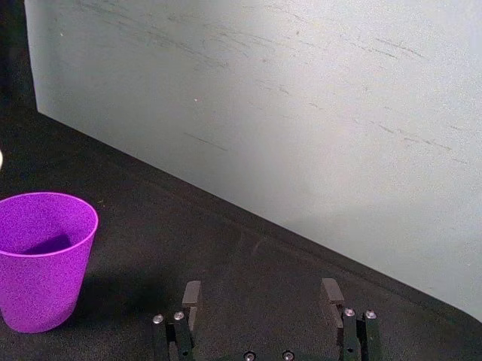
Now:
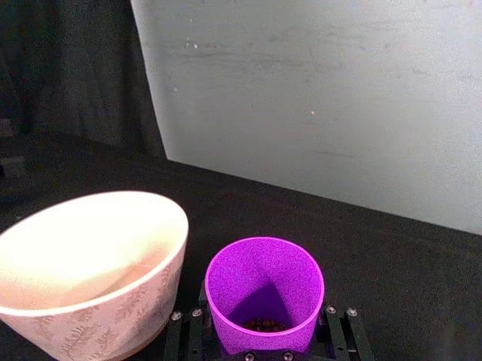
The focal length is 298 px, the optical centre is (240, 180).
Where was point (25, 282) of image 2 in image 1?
out of view
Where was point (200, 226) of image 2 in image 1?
[39, 181]
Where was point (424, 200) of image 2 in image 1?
[270, 197]
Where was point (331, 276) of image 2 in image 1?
[149, 241]
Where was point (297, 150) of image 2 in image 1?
[176, 132]
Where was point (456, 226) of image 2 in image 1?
[288, 221]
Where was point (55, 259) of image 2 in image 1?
out of view
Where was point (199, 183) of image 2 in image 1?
[55, 140]
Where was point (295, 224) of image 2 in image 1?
[136, 195]
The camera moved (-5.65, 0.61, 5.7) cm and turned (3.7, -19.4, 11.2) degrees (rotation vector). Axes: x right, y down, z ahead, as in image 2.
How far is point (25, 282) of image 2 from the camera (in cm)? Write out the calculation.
Same point in image 1: out of view, so can't triangulate
Depth: about 20.8 cm
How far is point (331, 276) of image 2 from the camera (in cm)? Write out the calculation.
Same point in image 1: (149, 241)
Lens distortion: small
With the camera's turn undone = (149, 241) rotated by (-3.7, 19.4, -11.2) degrees = (266, 265)
Shift in x = 266 - 331 = -65 px
Pixels from centre = 266 - 240 = 26 px
Depth = (focal length * move right - pixels from centre * move ahead) / shift = (298 * (-5.65) - 26 * 5.7) / (-65) = (-1683.7 - 148.2) / (-65) = -1831.9 / (-65) = 28.2 cm
